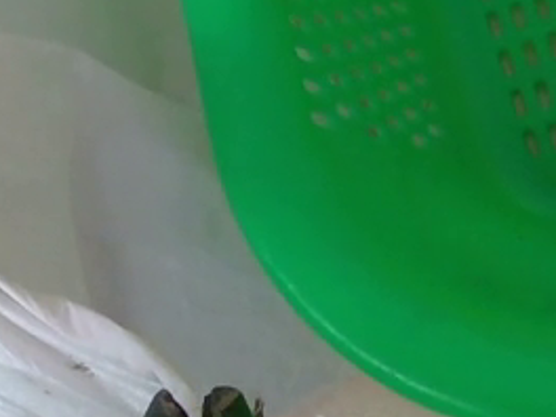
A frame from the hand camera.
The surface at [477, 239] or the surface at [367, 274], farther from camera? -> The surface at [477, 239]
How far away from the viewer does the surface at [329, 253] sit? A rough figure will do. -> 15 centimeters
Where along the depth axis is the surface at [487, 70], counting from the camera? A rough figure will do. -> 23 centimeters
